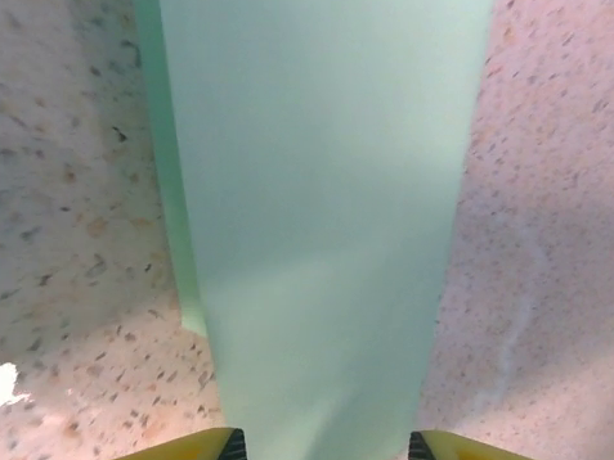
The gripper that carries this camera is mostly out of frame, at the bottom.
Centering the claw on the paper near <325, 76> means moving it 1 millimeter left and 59 millimeters up.
The distance from the camera to the paper near <325, 76> is 123 millimeters.
